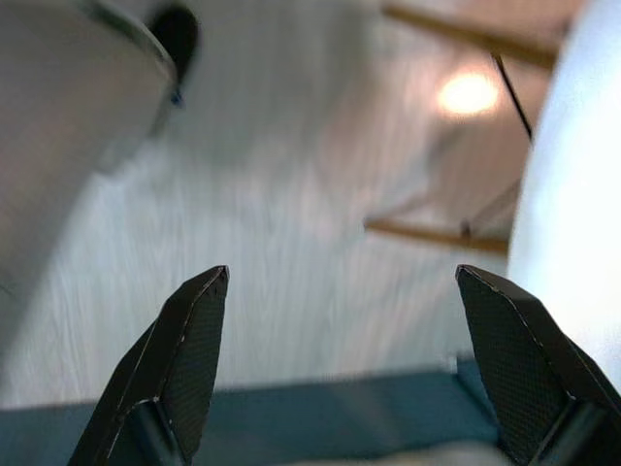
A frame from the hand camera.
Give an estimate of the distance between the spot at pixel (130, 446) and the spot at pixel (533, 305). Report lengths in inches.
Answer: 3.2 in
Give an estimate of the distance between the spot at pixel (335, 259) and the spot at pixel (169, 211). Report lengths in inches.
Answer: 11.6 in
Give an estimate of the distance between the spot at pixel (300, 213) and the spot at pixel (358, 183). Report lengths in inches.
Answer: 4.4 in
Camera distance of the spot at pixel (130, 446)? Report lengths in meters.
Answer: 0.064 m
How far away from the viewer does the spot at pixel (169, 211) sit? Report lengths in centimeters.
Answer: 59.1 cm
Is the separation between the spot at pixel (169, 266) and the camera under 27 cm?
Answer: No
